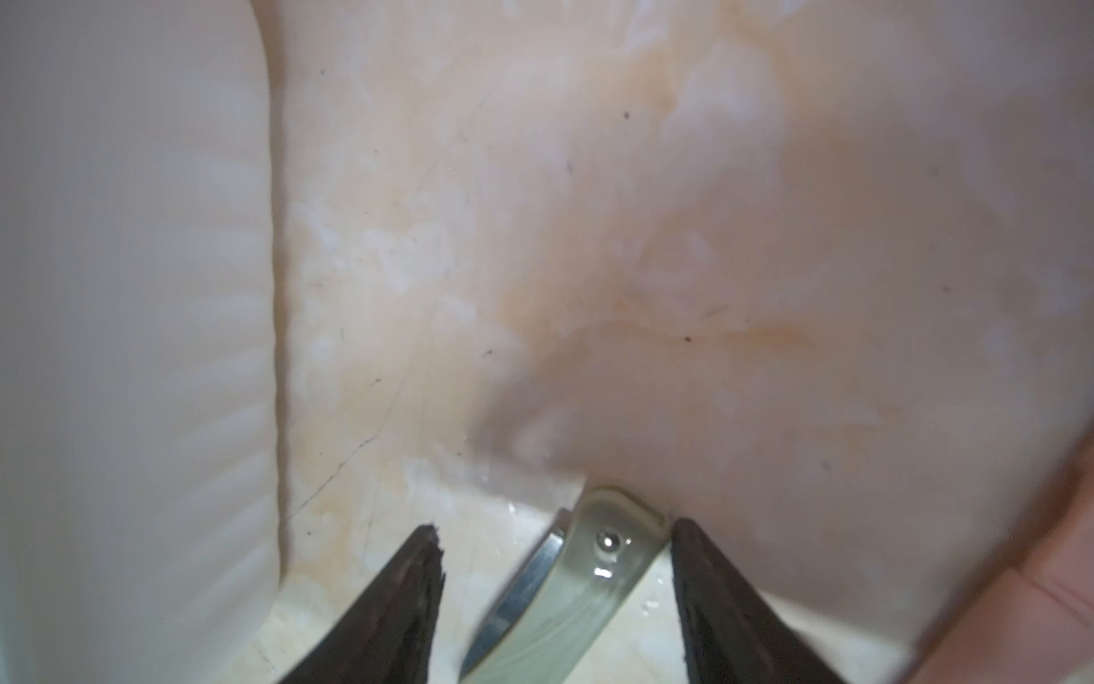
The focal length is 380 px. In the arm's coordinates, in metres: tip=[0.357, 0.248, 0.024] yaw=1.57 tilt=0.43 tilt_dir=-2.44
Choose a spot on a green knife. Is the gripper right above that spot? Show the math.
Green knife: at (616, 550)
Going straight down, the gripper lands at: (557, 539)
Gap right in the image ≈ 0.016 m
Gap up in the image ≈ 0.001 m
Image right, in the arm's axes = (cos(yaw), sin(yaw)) = (cos(1.57), sin(1.57)) = (0.001, 1.000)
Image up, in the arm's axes = (-sin(yaw), cos(yaw)) = (-1.000, 0.001)
Move = gap right * image right + gap up * image up = 0.016 * (0.001, 1.000) + 0.001 * (-1.000, 0.001) = (-0.001, 0.016) m
Goal = tip + move = (0.357, 0.248) + (-0.001, 0.016) = (0.356, 0.264) m
Length of the move = sqrt((-0.001)^2 + 0.016^2) = 0.016 m
Lined up (within 0.02 m)? 0.016 < 0.02, so yes
